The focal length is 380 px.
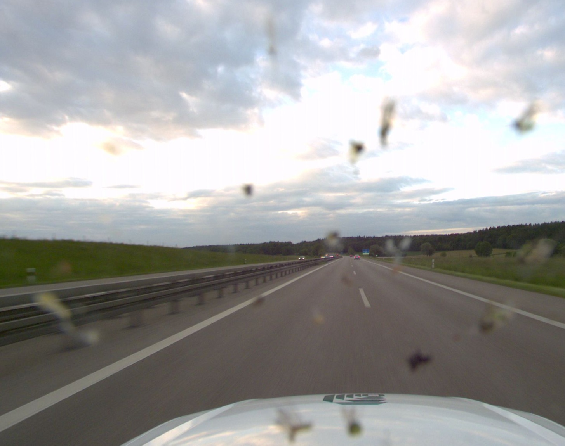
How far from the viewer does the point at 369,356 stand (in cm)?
534

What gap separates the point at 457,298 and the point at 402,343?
6742mm

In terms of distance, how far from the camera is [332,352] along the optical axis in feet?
18.4

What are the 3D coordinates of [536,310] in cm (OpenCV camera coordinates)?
(659, 222, 862)

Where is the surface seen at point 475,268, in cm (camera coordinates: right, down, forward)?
(1511, 347, 2711)

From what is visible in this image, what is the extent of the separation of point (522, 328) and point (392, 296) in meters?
6.13

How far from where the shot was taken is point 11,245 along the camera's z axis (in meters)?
40.3

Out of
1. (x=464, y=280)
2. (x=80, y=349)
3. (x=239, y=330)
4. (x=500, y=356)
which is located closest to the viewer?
(x=500, y=356)

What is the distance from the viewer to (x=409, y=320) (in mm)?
7856

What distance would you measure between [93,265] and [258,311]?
35.1m

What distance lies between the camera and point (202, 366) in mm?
5255

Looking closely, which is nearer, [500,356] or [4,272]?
[500,356]

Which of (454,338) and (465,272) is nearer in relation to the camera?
(454,338)

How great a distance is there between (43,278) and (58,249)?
14.0 metres

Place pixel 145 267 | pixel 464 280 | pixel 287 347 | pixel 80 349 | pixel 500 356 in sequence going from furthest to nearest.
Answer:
1. pixel 145 267
2. pixel 464 280
3. pixel 80 349
4. pixel 287 347
5. pixel 500 356

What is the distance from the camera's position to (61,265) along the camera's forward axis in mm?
36843

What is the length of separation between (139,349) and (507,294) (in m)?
11.9

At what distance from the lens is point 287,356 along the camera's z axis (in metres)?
5.58

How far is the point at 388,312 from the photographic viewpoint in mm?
9174

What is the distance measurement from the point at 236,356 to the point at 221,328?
8.09 feet

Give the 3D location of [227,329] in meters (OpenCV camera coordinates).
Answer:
(-1.03, 2.13, 7.73)

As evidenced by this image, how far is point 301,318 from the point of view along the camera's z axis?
28.9 ft

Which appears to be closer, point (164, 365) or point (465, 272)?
point (164, 365)
